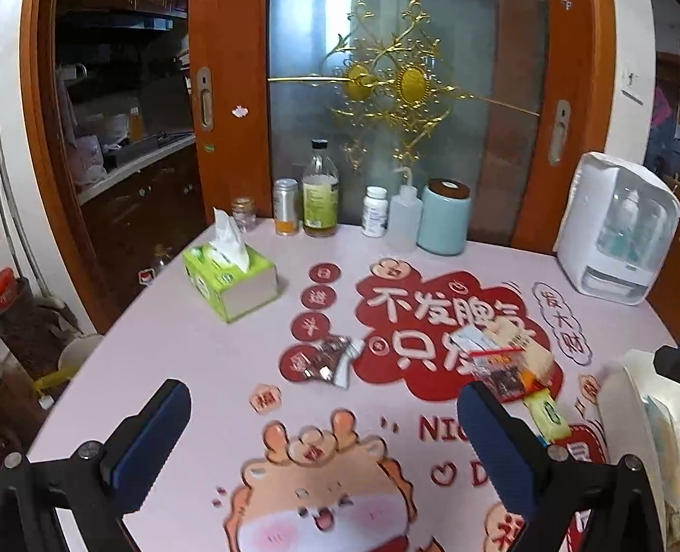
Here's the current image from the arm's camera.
the point at (x=144, y=245) vs the point at (x=359, y=203) farther: The point at (x=144, y=245).
farther one between the point at (x=115, y=188) and the point at (x=486, y=432): The point at (x=115, y=188).
depth to the point at (x=306, y=201): 619 millimetres.
distance from camera to the point at (x=489, y=158): 635 millimetres.
sensor-to-point at (x=263, y=185) distance: 693 millimetres.
3D distance between the point at (x=115, y=188) and the point at (x=489, y=158): 1404 millimetres.
